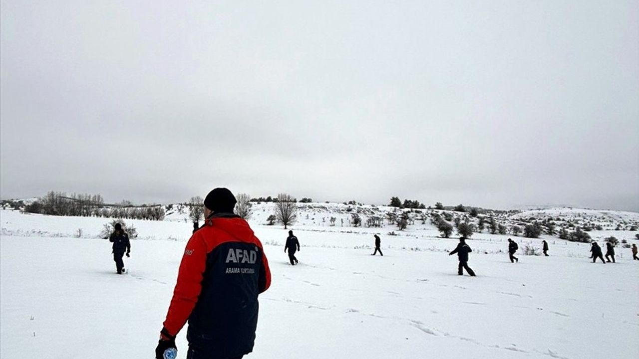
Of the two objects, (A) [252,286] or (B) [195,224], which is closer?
(A) [252,286]

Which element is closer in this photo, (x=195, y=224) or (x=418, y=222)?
(x=195, y=224)

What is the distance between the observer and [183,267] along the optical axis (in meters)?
2.67

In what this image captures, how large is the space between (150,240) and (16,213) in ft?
97.3

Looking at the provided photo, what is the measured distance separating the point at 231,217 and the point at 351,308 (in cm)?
599

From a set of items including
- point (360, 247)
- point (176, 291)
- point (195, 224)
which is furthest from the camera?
point (360, 247)

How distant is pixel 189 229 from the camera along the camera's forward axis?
41781mm

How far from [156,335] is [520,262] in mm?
22752

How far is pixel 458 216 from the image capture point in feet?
243

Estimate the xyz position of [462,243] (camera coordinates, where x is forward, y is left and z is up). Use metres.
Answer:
(14.35, -6.31, -2.83)

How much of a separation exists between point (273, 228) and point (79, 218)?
1043 inches

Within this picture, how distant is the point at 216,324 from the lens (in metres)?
2.70

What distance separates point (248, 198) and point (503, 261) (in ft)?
206

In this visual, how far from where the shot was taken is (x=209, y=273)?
2.72 meters

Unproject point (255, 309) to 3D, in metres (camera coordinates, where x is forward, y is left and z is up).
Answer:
(3.00, 0.59, -1.20)

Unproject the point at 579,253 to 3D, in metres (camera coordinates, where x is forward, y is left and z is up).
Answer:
(31.62, -25.33, -7.21)

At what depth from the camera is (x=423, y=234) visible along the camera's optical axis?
2109 inches

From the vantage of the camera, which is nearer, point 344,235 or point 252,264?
point 252,264

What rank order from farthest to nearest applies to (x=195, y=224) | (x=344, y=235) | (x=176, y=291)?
1. (x=344, y=235)
2. (x=195, y=224)
3. (x=176, y=291)

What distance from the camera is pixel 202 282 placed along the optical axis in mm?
2727

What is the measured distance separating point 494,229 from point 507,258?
39.5 m

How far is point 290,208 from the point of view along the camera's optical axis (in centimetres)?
6819

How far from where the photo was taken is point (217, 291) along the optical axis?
8.87 feet
